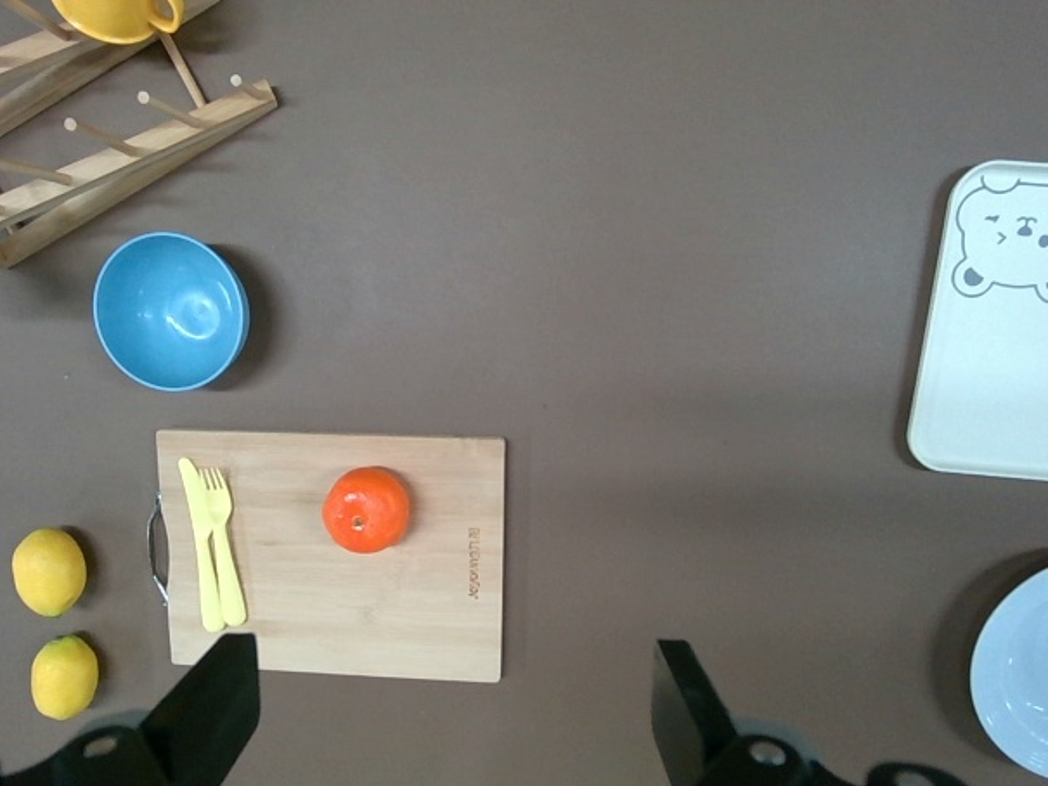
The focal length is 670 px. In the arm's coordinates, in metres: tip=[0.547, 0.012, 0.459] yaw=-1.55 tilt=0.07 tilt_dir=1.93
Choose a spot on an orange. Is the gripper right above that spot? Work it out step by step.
Orange: at (364, 511)
Where the gripper would land: (521, 434)
Gap right in the picture ≈ -0.132 m
Gap up in the picture ≈ -0.056 m
Picture right, in the arm's axes = (cos(yaw), sin(yaw)) = (cos(-1.55), sin(-1.55)) = (0.021, -1.000)
Picture up, in the arm's axes = (-sin(yaw), cos(yaw)) = (1.000, 0.021)
Move = gap right × picture right + gap up × picture up = -0.132 × (0.021, -1.000) + (-0.056) × (1.000, 0.021) = (-0.059, 0.131) m
Target = tip + move = (0.547, 0.012) + (-0.059, 0.131) = (0.488, 0.143) m
Distance to move = √((-0.059)² + 0.131²) = 0.144 m
Lined up (within 0.02 m)? 0.144 ≥ 0.02, so no
